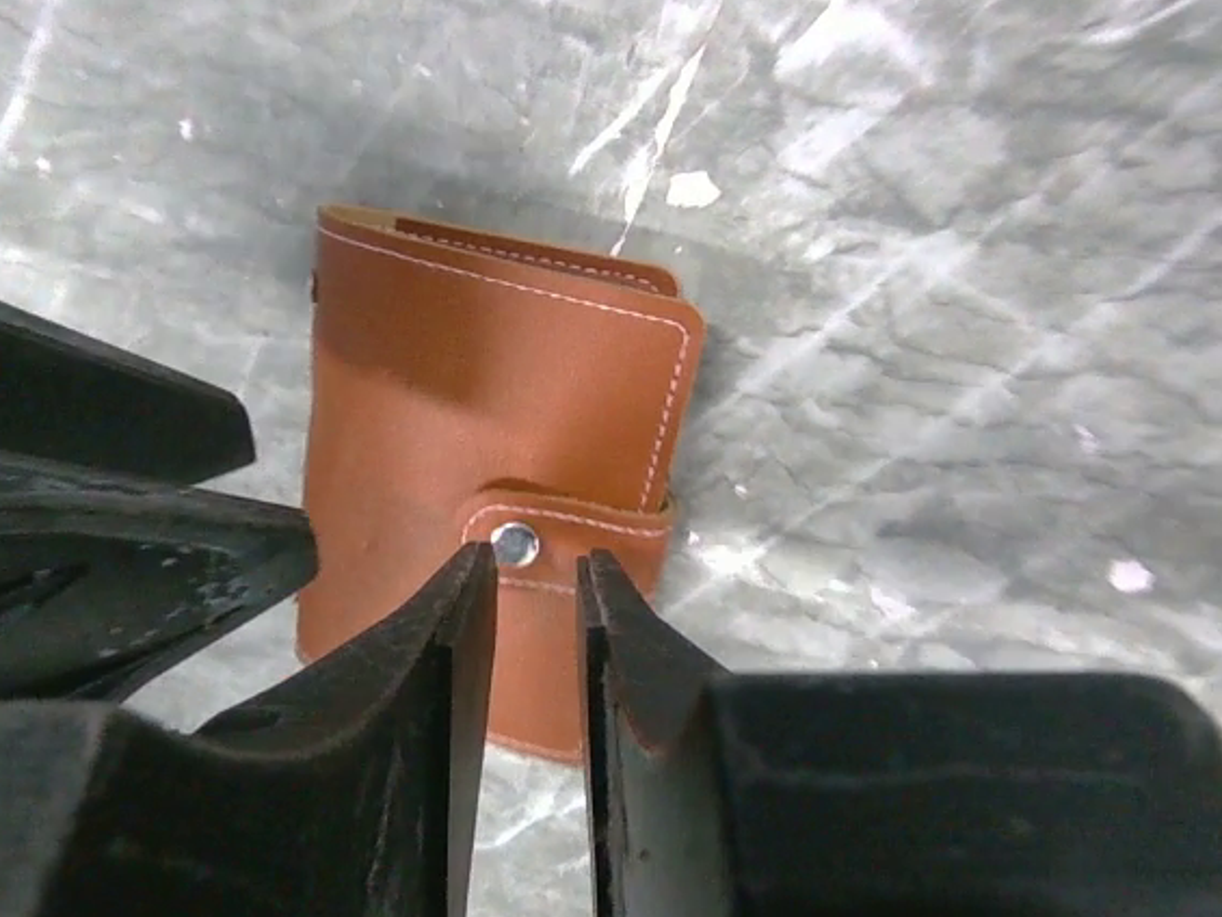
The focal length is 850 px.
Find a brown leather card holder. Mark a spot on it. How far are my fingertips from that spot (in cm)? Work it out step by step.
Where the fingertips would meet: at (550, 557), depth ≈ 14.9 cm
Brown leather card holder: at (500, 379), depth ≈ 15.7 cm
Forward = object depth − fingertip depth = 15.7 − 14.9 = 0.8 cm
Right of the fingertips ≈ -0.9 cm
Down from the fingertips ≈ -3.2 cm
Total distance = √(forward² + right² + down²) = √(0.8² + (-0.9)² + (-3.2)²) = 3.4 cm
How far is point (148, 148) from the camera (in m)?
0.18
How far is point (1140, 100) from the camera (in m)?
0.14
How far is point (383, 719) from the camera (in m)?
0.08
